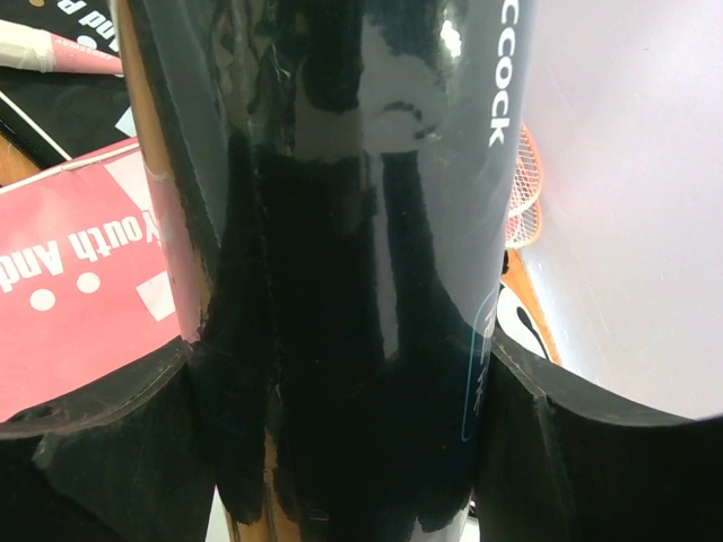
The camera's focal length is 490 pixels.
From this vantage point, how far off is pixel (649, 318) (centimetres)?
52.4 cm
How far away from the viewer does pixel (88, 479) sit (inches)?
2.6 in
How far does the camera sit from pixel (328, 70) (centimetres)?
6.1 cm
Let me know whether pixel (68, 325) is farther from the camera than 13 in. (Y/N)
N
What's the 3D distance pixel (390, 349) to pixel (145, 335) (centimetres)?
24.0 cm
